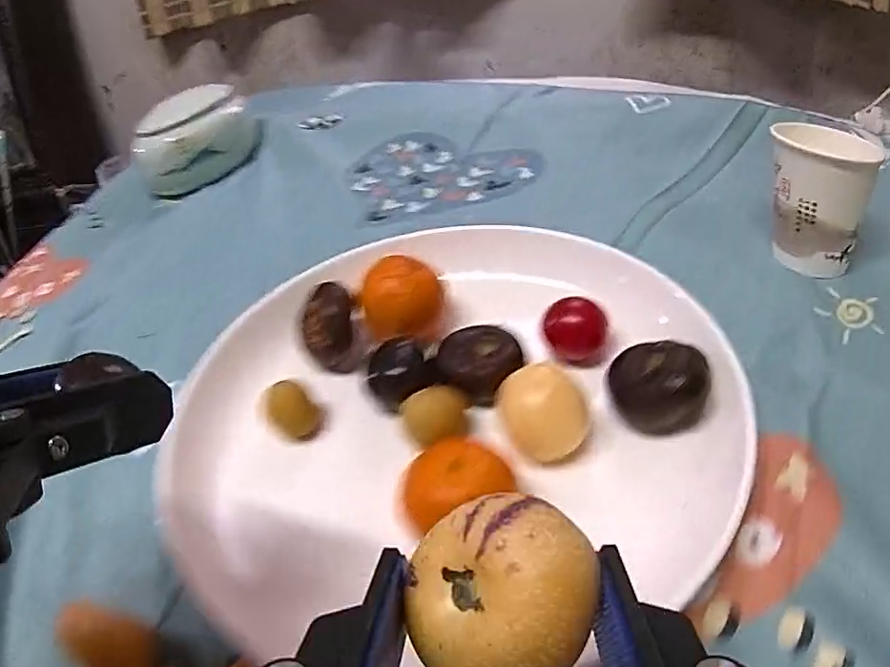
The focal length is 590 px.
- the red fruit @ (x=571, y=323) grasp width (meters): 0.030
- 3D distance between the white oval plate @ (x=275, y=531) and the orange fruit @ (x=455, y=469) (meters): 0.091
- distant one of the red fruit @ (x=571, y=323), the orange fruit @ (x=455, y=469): red fruit
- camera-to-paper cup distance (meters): 0.269
